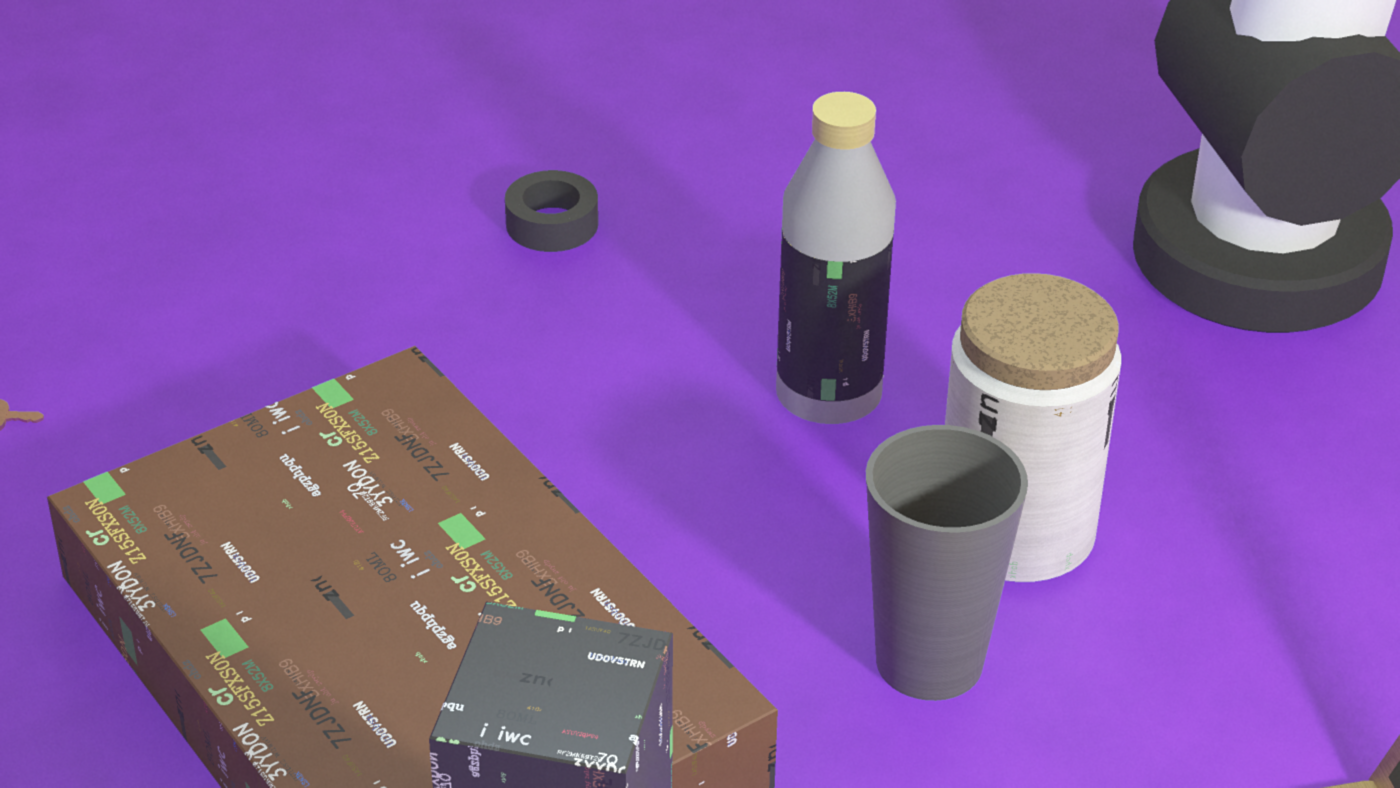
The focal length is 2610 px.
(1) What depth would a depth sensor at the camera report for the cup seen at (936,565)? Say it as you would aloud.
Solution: four feet
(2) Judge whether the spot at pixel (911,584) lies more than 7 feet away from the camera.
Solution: no
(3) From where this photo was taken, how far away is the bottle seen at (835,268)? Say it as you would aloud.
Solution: four feet
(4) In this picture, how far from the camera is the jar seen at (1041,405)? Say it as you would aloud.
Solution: four feet
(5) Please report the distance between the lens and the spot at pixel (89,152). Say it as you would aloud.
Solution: five feet
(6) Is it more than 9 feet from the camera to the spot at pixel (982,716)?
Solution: no
